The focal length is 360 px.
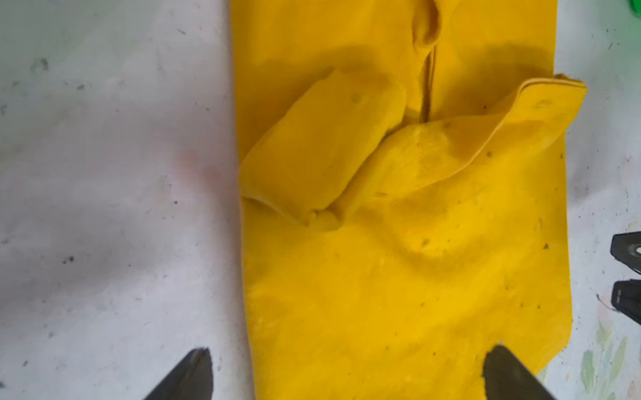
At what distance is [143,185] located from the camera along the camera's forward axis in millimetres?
120

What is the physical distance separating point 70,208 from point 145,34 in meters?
0.053

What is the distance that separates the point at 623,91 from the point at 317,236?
0.351 metres

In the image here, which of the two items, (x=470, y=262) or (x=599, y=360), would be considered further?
(x=599, y=360)

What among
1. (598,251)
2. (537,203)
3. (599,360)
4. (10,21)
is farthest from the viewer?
(599,360)

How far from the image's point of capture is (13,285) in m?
0.109

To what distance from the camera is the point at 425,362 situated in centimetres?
18.5

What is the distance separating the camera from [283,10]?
0.123 m

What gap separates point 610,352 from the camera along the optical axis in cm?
37.8

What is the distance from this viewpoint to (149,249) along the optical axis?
12.5cm

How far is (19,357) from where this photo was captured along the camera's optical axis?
0.113 metres

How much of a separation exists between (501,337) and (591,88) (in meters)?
0.209

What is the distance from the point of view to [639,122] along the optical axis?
0.347 meters

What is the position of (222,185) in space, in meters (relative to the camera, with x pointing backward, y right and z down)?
(-0.133, -0.034, -0.005)

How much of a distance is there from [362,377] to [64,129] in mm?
138

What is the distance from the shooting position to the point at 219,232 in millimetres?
136

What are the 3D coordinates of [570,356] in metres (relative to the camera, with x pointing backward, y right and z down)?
(-0.320, 0.222, 0.128)

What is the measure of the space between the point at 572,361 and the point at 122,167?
0.384 m

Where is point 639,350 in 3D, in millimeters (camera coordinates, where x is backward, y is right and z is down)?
(-437, 393, 172)

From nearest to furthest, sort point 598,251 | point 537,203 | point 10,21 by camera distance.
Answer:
point 10,21
point 537,203
point 598,251

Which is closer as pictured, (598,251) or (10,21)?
(10,21)

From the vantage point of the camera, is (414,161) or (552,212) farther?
(552,212)

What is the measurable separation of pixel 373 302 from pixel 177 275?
77 millimetres
